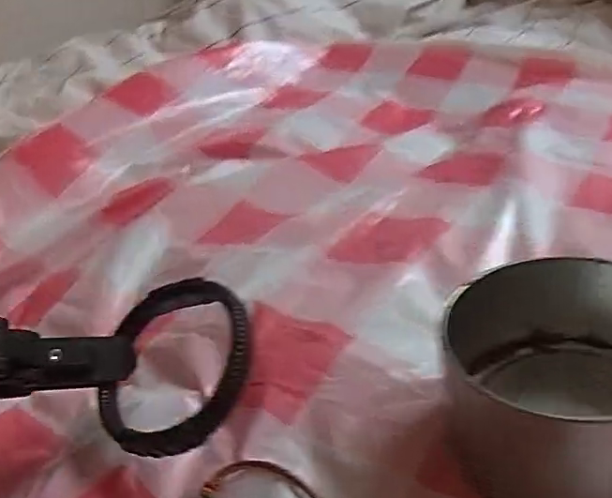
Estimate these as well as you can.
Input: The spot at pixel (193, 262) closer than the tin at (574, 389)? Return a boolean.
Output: false
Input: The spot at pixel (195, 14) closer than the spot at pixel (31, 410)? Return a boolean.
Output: false
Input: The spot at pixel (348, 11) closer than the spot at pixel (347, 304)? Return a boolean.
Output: false
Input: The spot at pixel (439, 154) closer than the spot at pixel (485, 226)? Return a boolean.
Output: false
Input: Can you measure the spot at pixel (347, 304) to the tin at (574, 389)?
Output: 11.6 cm
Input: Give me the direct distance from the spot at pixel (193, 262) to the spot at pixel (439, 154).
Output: 20.7 cm
